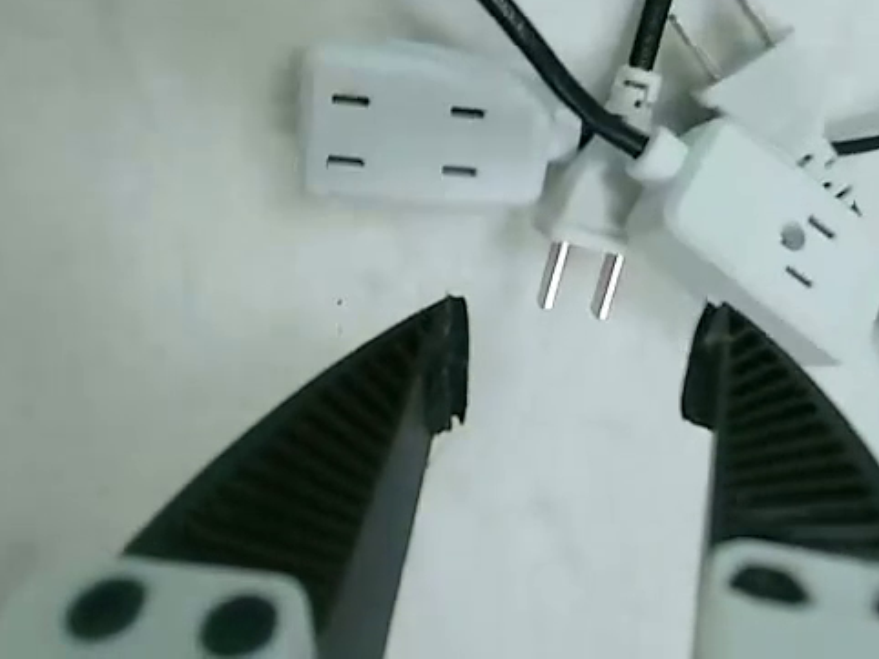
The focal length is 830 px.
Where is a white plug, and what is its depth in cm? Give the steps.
Position in the image: (423, 125)
Endpoints: (301, 119), (578, 129)
Size in the image = √((578 - 301)² + (129 - 119)²) = 277 px
Actual size ≈ 5.6 cm
Depth = focal length × actual size / size in the image = 830 × 5.6 / 277 = 16.8 cm
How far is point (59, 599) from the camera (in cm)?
7.2
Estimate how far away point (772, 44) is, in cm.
17.1
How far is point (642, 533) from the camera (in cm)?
21.4
